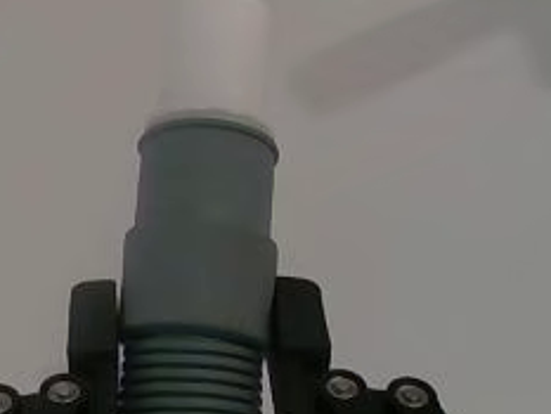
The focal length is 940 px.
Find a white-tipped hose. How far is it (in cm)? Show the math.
Location: (202, 254)
Edge pixels: (124, 249), (275, 252)
Size in pixels = sqrt((275 - 124)^2 + (252 - 249)^2) = 151 px
Actual size: about 2.7 cm
Distance = focal length * actual size / size in pixels = 940 * 2.7 / 151 = 16.8 cm
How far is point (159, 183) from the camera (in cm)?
16.7
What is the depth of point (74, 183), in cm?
37.0
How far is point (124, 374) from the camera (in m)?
0.158
